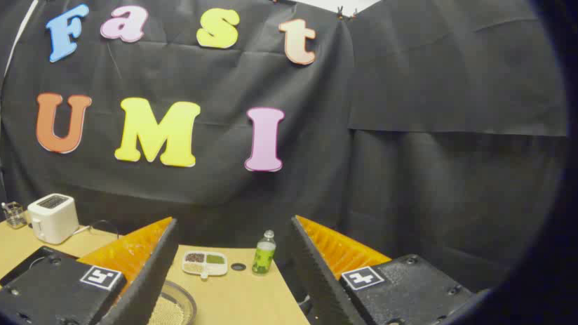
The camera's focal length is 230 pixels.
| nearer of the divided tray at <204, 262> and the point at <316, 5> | The divided tray at <204, 262> |
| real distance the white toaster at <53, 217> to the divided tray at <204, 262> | 22.7 inches |
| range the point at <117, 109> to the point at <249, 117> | 23.6 inches |
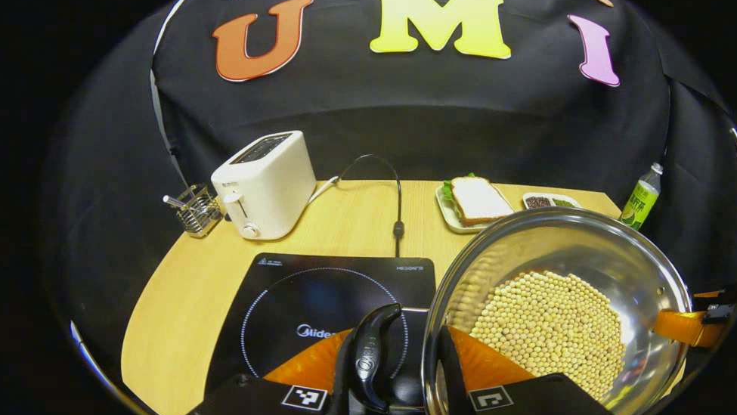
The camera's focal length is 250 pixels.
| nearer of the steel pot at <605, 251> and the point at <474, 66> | The steel pot at <605, 251> |
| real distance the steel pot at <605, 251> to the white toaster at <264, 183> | 18.1 inches |
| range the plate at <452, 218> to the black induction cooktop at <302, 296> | 11.7 inches |
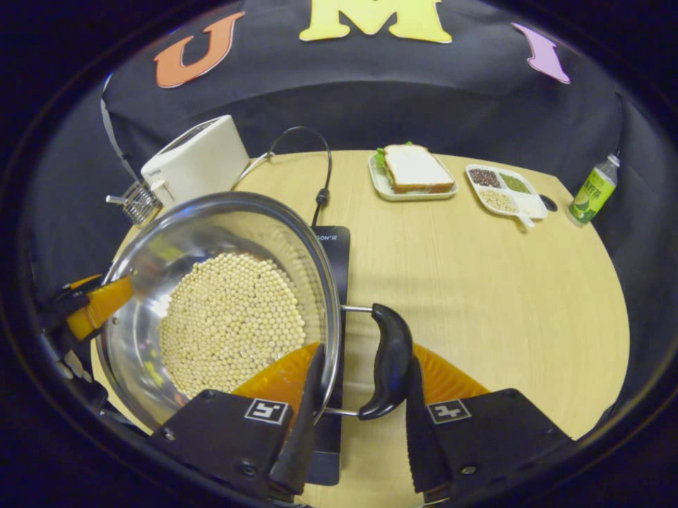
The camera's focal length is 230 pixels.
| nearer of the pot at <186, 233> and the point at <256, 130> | The pot at <186, 233> |
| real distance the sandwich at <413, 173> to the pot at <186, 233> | 13.8 inches |
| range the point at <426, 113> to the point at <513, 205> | 13.8 inches |
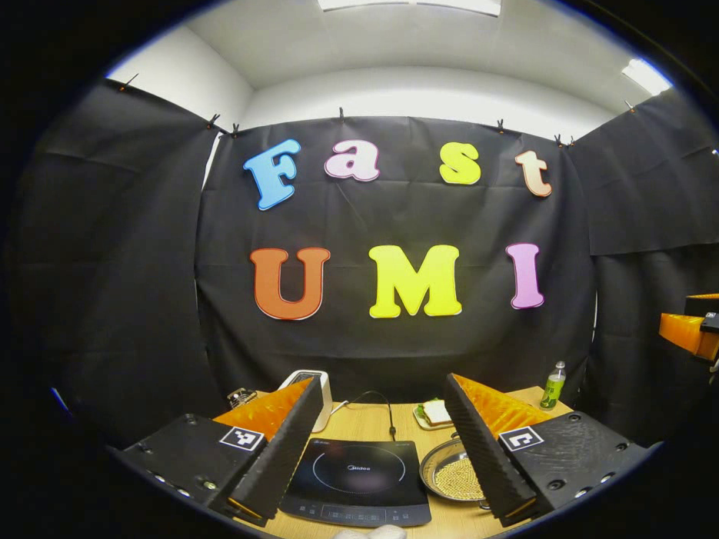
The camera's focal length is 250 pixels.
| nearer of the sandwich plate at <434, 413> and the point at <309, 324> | The sandwich plate at <434, 413> |
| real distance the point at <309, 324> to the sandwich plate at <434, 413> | 21.0 inches |
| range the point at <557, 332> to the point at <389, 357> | 26.9 inches |
